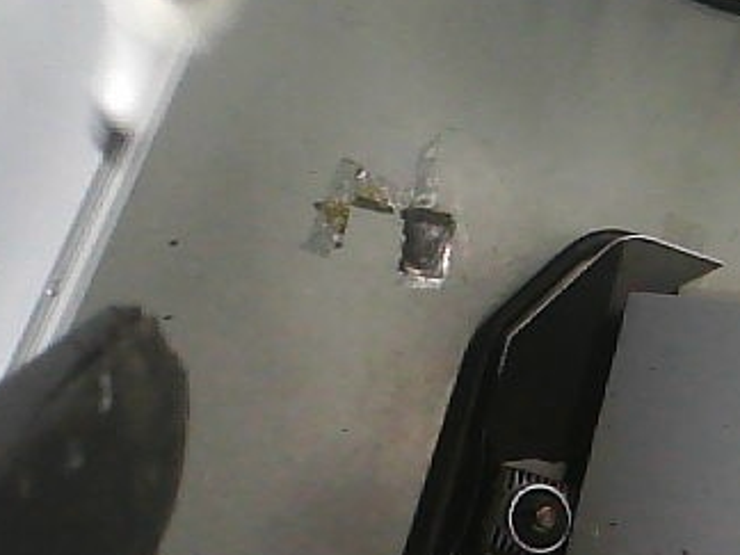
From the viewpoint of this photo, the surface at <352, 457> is 1043 mm away.
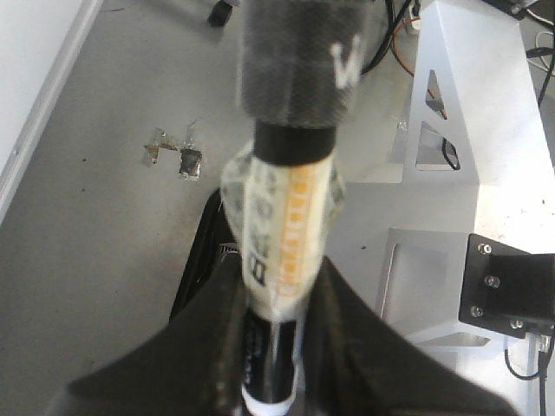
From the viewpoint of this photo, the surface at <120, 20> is 1067 mm away.
